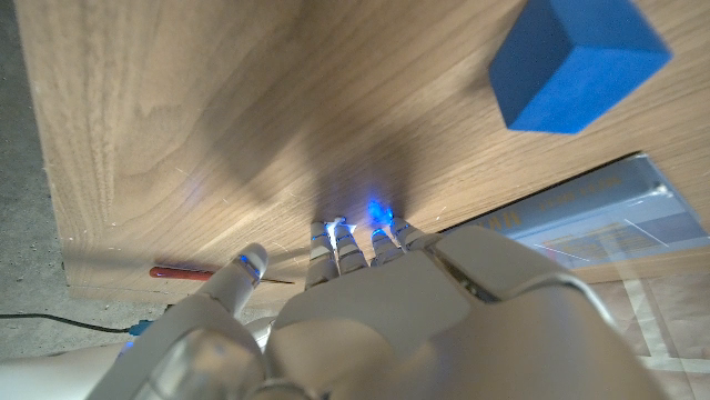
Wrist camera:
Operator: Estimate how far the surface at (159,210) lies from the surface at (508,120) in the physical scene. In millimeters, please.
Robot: 189
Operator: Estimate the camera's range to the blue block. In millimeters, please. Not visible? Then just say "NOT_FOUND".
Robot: 51
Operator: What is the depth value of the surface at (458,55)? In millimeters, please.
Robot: 74
